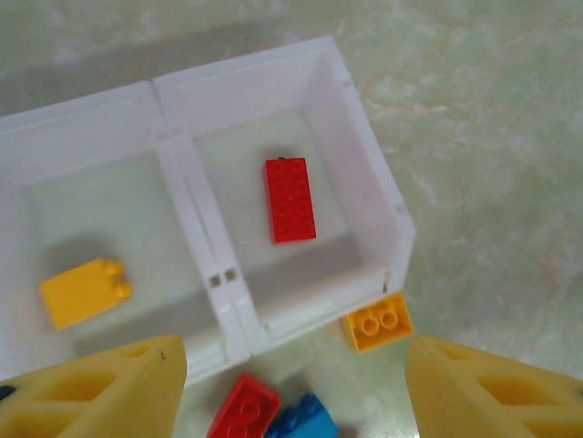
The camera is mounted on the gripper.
Which way, left or right, would I slide the gripper in a photo edit to move it toward the yellow-orange sloped brick @ 84,289?
Answer:
Left
Would taping a card over the left half of the image leave the yellow-orange sloped brick @ 84,289 mostly uncovered?
Answer:
No
